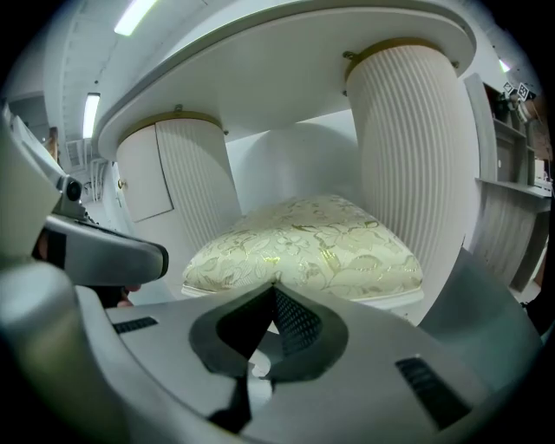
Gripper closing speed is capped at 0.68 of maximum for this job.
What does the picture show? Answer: A fisheye view past a grey gripper shows a cream, floral-patterned cushion under a white vanity-style table with two ribbed, rounded pedestals.
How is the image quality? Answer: It is brightly lit but slightly soft, with strong fisheye distortion and dark corners.
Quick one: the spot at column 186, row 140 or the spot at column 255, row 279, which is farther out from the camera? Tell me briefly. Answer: The spot at column 186, row 140 is deeper.
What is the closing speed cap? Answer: 0.68 of maximum
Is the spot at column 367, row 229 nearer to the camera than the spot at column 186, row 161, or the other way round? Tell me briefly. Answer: That's the spot at column 367, row 229.
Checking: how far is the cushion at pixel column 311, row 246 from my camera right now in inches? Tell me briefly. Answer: Somewhere near 4.7 inches.
